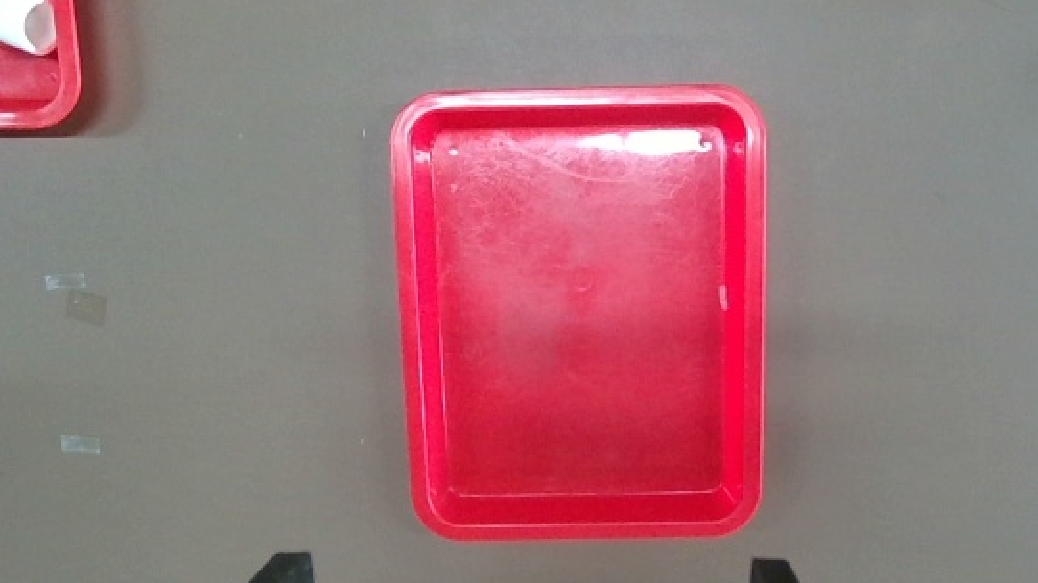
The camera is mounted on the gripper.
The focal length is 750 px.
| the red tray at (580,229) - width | 10.5 inches |
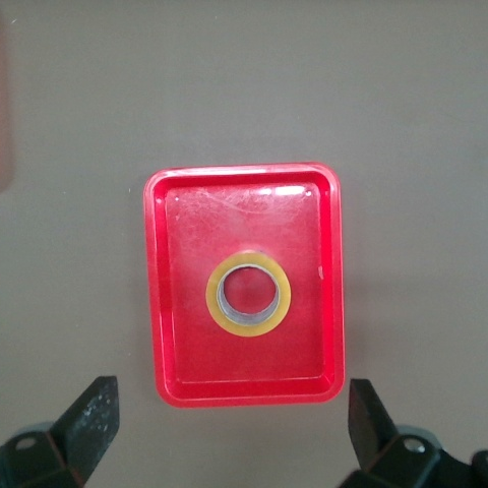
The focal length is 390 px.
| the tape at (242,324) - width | 4.4 inches |
